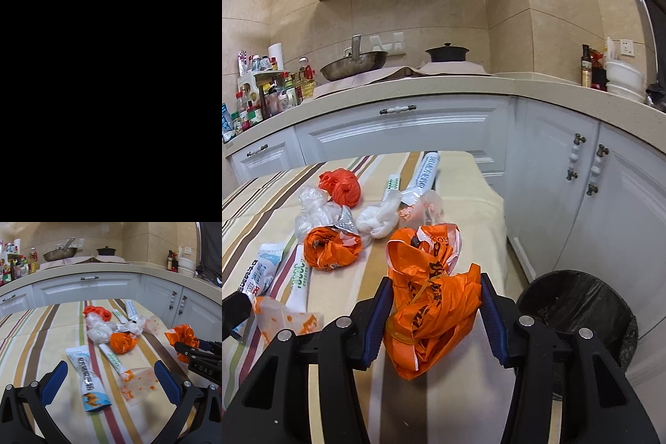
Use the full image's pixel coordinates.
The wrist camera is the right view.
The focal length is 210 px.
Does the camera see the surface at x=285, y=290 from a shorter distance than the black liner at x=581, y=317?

Yes

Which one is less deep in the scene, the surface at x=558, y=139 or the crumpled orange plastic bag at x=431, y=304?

The crumpled orange plastic bag at x=431, y=304.

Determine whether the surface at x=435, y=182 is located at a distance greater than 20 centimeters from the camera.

Yes

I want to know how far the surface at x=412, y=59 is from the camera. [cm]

About 90.2 centimeters from the camera.

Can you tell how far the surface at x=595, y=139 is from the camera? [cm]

I'd say 33.7 centimeters.

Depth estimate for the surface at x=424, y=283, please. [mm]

89 millimeters.

